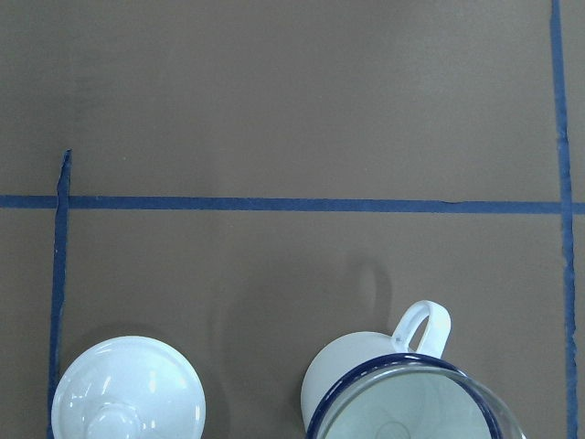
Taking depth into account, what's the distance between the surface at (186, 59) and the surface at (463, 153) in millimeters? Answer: 231
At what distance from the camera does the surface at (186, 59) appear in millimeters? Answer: 331
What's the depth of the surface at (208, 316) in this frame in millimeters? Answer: 321
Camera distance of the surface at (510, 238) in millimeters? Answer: 338
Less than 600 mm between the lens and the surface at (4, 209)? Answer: yes
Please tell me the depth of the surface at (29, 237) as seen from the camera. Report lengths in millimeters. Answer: 316
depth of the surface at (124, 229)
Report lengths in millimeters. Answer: 321
